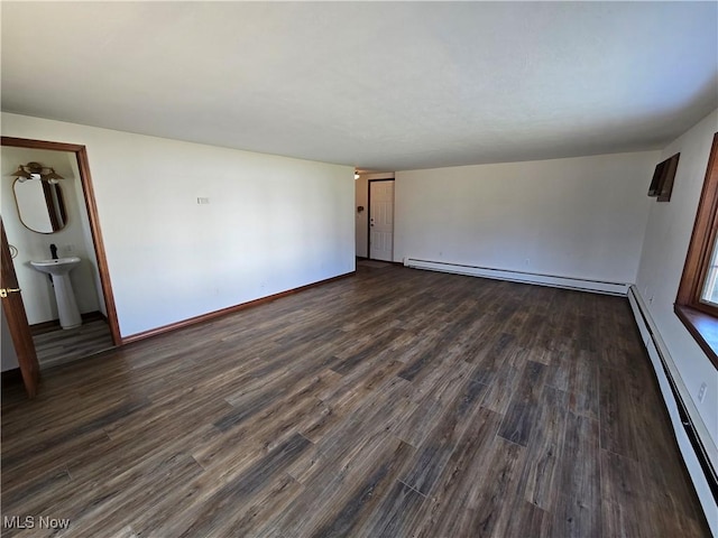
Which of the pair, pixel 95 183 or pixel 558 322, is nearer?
pixel 95 183

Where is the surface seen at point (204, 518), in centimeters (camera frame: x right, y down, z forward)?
(-77, 125, 149)

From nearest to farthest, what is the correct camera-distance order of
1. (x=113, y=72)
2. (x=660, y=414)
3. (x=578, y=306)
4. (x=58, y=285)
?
(x=113, y=72)
(x=660, y=414)
(x=58, y=285)
(x=578, y=306)

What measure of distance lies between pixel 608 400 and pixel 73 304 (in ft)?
18.9

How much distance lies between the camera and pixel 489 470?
69.1 inches

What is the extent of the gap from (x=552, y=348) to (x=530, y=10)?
3.09 m

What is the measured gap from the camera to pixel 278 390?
2.50 m

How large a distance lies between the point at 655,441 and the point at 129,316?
15.6 ft

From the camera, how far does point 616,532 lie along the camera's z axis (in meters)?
1.42

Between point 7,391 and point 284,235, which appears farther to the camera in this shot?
point 284,235

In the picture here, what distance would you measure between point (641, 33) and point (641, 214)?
14.9 feet

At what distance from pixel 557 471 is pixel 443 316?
2400 millimetres

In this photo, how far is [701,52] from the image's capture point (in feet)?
4.88

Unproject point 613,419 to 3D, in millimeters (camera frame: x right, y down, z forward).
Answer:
(1837, 1091, 2150)

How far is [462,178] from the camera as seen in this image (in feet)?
20.3

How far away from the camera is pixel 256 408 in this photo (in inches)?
90.1

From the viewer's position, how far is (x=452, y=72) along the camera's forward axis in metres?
1.72

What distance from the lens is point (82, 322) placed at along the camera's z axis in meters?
3.90

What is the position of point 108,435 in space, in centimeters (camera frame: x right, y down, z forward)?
(-171, 114, 203)

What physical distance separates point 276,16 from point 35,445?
2.90 metres

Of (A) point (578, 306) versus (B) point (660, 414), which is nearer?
(B) point (660, 414)

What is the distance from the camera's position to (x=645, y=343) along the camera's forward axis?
3.14 m

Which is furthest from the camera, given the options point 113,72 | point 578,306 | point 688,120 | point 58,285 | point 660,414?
point 578,306
